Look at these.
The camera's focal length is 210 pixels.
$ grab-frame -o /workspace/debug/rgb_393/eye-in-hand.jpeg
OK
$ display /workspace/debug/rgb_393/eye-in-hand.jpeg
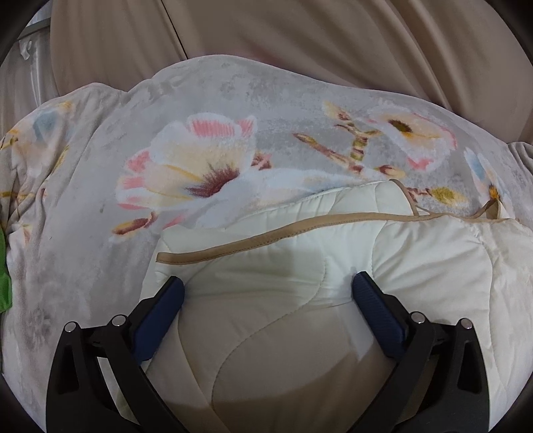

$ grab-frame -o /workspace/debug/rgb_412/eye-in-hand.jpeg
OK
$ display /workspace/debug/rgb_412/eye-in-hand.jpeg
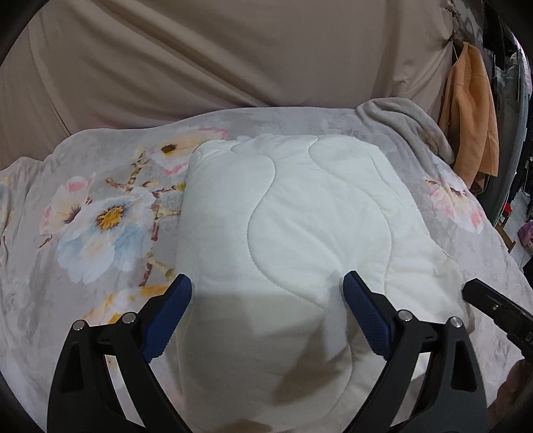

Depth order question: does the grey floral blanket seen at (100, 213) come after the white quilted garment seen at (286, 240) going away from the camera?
yes
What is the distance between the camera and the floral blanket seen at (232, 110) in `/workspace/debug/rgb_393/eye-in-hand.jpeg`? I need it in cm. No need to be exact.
26 centimetres
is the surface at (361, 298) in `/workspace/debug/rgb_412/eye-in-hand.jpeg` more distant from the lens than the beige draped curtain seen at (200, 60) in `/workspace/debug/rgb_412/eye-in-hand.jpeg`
no
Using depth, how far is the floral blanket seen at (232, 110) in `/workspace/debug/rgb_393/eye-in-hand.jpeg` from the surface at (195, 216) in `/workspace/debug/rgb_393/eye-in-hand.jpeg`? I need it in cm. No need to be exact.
18 centimetres
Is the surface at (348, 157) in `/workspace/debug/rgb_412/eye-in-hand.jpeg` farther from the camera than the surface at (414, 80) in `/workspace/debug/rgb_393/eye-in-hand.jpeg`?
no
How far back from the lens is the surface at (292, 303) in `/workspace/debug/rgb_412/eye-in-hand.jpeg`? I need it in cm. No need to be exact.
11 centimetres
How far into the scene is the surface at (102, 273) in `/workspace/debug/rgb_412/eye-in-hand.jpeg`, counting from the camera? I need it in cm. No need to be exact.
21 centimetres
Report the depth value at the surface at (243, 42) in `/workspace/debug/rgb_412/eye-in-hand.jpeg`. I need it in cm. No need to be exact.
34 centimetres
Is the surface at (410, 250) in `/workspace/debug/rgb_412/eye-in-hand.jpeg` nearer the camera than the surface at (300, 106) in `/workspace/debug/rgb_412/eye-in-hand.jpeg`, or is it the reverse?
the surface at (410, 250) in `/workspace/debug/rgb_412/eye-in-hand.jpeg`
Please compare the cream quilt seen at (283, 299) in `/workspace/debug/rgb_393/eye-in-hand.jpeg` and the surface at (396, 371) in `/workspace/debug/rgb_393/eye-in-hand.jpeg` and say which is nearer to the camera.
the surface at (396, 371) in `/workspace/debug/rgb_393/eye-in-hand.jpeg`
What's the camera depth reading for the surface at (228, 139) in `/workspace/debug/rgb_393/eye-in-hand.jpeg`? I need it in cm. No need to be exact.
23 centimetres
